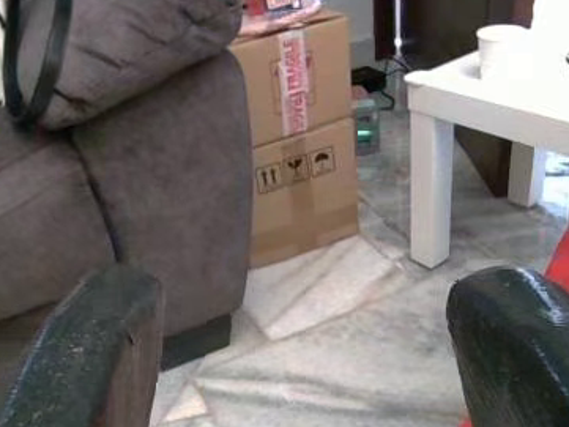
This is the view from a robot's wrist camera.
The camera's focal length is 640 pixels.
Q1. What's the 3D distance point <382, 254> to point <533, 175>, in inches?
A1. About 12.3 in, straight-line.

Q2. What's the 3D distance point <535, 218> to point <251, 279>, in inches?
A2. About 20.4 in, straight-line.

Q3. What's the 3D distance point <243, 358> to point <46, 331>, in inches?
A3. About 34.7 in, straight-line.

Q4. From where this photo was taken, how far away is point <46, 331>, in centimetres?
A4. Maybe 7.4 cm.

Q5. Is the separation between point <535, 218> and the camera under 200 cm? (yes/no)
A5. yes

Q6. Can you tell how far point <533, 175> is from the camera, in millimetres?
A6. Approximately 1165 mm.

